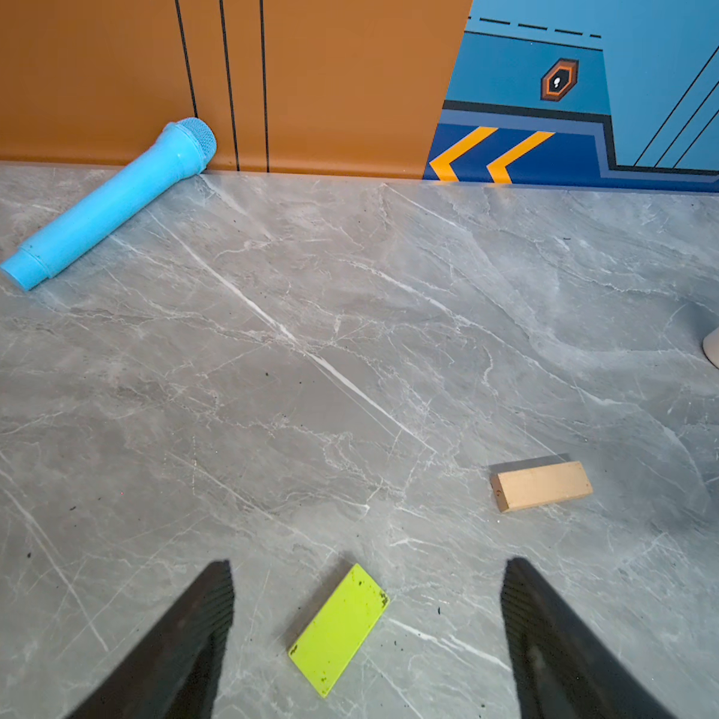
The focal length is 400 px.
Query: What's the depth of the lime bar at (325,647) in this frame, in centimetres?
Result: It's about 23.4 cm away.
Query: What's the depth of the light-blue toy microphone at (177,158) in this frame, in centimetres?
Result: It's about 40.6 cm away.
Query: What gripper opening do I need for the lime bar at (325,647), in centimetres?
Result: 3.1 cm or so.
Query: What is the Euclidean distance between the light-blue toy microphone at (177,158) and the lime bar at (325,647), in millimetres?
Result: Close to 418 mm.
